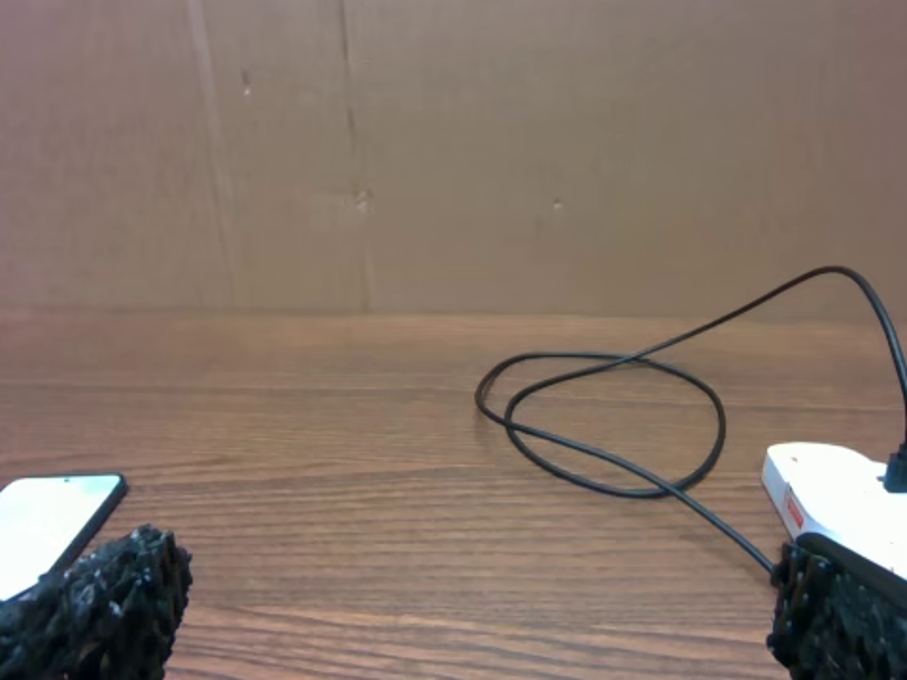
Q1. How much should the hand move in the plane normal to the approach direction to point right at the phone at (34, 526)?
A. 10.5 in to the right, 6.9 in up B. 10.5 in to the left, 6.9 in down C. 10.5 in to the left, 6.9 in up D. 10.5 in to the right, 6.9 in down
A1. B

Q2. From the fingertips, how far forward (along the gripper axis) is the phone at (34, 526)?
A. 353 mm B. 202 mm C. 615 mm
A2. B

